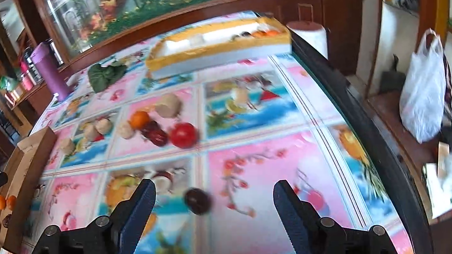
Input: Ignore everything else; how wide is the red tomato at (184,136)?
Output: It measures about 3.5 centimeters.
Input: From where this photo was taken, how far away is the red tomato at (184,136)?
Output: Depth: 22.4 centimeters.
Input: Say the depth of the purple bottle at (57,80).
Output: 48.9 centimeters from the camera.
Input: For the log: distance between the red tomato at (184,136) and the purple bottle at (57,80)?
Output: Best guess: 59.1 centimeters.
